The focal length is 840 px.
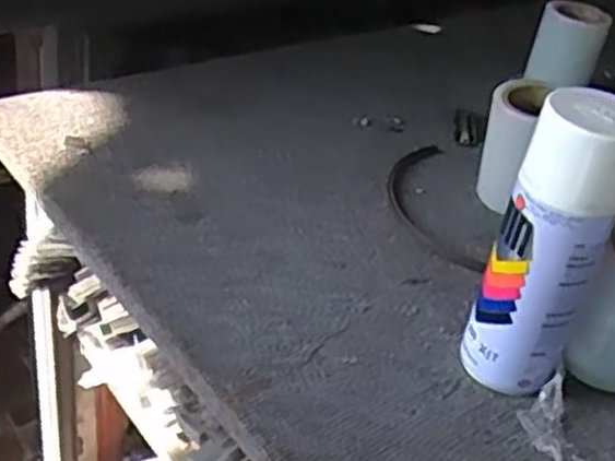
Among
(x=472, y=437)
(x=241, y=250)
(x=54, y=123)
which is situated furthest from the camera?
(x=54, y=123)

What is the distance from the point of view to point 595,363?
0.576 metres

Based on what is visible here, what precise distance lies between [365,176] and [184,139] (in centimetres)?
17.3

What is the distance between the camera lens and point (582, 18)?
912 millimetres

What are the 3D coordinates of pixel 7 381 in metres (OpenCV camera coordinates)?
(-0.644, 0.324, 1.805)

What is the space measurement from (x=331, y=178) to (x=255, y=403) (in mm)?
293

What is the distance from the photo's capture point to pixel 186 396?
2.372ft

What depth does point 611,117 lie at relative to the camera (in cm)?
47.7

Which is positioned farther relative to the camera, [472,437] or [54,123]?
[54,123]

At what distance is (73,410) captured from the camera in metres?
1.030

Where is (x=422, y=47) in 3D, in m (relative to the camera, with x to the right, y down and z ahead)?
(0.145, -0.231, 1.057)

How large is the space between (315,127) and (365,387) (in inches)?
14.09

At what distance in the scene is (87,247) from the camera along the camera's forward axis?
654mm

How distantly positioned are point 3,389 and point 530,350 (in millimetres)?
1524

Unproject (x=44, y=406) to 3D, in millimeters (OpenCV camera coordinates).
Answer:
(-317, 213, 1015)

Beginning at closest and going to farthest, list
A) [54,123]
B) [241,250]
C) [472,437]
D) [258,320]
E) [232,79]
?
[472,437] < [258,320] < [241,250] < [54,123] < [232,79]

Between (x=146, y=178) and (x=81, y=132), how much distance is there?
0.329 ft

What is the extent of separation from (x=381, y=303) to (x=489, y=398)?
0.365 ft

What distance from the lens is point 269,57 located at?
979 millimetres

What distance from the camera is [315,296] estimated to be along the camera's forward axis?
0.630 m

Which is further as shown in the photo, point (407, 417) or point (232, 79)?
point (232, 79)

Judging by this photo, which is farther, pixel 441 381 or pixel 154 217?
pixel 154 217

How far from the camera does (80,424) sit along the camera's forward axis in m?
1.048
